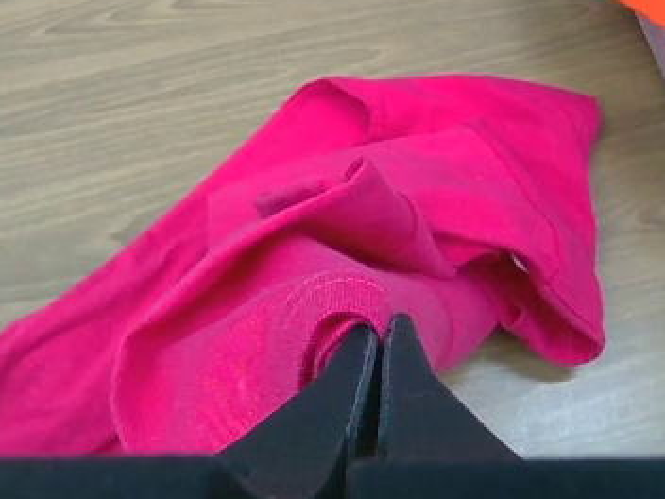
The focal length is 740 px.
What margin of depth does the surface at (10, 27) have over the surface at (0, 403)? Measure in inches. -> 5.3 inches
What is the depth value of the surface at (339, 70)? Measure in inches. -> 20.0 inches
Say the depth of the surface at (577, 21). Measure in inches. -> 19.7 inches
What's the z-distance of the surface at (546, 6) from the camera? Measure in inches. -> 19.9 inches
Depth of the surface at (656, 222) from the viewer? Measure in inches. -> 17.4 inches
